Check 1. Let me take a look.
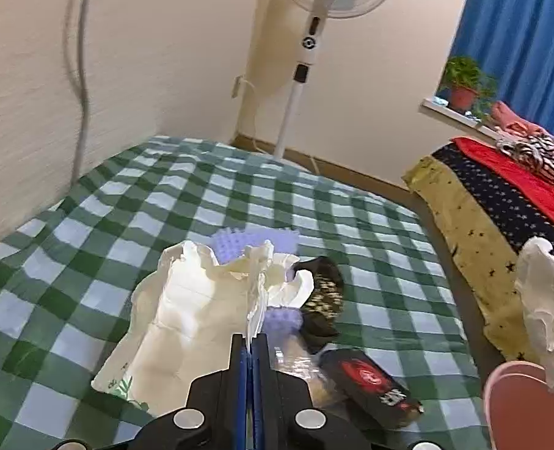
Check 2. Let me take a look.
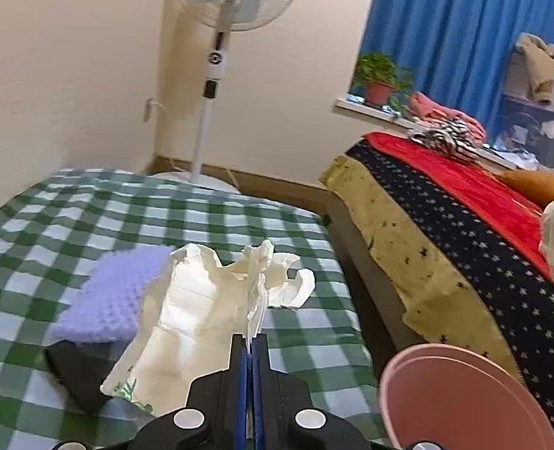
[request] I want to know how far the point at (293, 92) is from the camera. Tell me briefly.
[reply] Roughly 1.578 m from the viewpoint.
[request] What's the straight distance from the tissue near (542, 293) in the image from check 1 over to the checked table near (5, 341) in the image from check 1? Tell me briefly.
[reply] About 0.336 m.
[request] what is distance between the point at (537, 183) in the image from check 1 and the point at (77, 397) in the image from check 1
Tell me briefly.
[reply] Just about 0.973 m.
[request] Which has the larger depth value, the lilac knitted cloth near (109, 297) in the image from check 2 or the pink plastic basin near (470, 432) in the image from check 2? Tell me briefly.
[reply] the pink plastic basin
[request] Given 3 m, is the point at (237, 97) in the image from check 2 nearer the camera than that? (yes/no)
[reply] Yes
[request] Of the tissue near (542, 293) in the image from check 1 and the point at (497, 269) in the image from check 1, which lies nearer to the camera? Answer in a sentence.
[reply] Pretty sure it's the tissue near (542, 293) in the image from check 1.
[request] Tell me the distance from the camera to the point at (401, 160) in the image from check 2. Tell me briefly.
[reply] Maybe 0.903 m.
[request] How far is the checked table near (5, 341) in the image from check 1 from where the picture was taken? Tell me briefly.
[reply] Somewhere near 0.195 m.
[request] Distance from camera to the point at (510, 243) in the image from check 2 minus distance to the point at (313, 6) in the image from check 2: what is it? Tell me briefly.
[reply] Around -0.923 m, I think.
